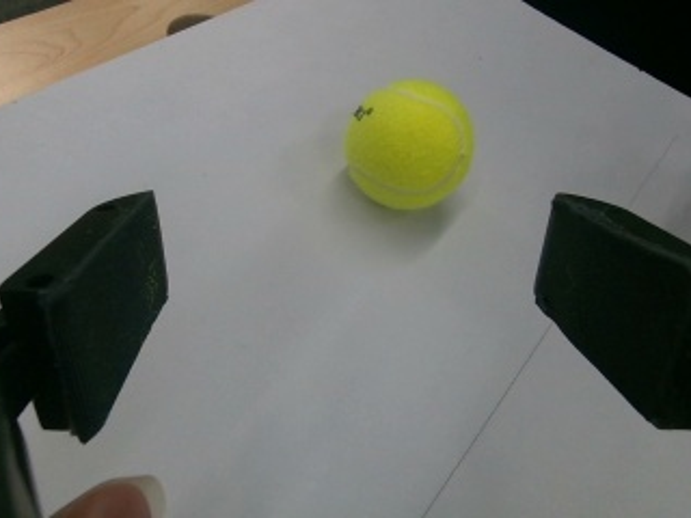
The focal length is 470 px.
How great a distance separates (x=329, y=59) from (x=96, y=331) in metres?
0.302

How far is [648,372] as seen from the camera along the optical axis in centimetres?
7.7

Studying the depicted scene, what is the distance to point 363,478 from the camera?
0.188 metres

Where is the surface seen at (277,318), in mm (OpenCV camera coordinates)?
(-32, 28, 217)

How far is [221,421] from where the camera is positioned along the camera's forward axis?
0.187 m

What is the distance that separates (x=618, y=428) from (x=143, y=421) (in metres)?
0.214

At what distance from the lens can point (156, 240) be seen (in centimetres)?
9.5

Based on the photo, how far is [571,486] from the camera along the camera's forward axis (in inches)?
8.09

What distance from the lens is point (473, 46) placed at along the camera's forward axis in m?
0.379

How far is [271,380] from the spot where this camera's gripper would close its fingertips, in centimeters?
11.4

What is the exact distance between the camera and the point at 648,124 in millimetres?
370

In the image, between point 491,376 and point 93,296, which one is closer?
point 93,296

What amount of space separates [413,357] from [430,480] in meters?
0.053

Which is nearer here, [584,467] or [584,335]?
[584,335]

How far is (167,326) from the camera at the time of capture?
0.204 meters

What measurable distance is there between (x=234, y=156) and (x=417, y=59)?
17.3 cm

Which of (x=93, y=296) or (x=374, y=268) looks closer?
(x=93, y=296)

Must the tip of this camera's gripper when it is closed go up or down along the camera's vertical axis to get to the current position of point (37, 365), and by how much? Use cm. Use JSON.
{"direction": "down", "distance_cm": 2.0}

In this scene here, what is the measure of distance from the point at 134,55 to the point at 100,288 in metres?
0.279

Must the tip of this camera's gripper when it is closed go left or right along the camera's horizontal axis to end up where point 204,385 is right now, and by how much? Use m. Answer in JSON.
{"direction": "left", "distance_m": 0.059}

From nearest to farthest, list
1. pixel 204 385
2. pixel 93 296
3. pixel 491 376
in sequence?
pixel 93 296, pixel 204 385, pixel 491 376

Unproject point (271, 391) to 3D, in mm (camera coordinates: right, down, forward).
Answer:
(-32, 57, 199)

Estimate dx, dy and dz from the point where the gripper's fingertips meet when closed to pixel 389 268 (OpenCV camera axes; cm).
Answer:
(2.4, 1.0, 13.8)

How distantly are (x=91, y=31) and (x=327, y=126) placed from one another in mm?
199

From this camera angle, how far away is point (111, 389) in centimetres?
7.8

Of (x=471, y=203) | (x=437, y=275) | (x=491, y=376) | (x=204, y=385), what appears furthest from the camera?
(x=471, y=203)

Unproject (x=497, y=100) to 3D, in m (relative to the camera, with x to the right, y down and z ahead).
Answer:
(0.110, -0.116, 0.346)
